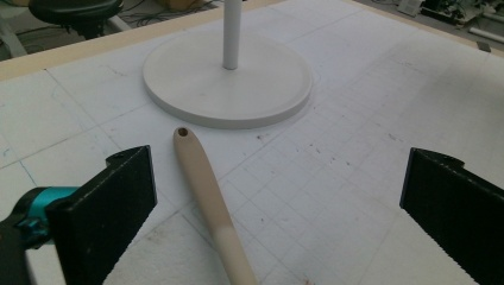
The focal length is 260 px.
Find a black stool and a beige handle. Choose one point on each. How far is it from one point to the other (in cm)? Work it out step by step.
Black stool: pixel (81, 14), depth ≈ 92.0 cm
Beige handle: pixel (191, 156), depth ≈ 21.5 cm
Offset in the image plane ≈ 73.5 cm
Depth offset = 92.0 - 21.5 = 70.5 cm
Distance = sqrt(offset in the image plane^2 + depth offset^2) = sqrt(73.5^2 + 70.5^2) = 101.8 cm
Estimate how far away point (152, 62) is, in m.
0.32
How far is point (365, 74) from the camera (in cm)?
37.2
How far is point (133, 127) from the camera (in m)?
0.25
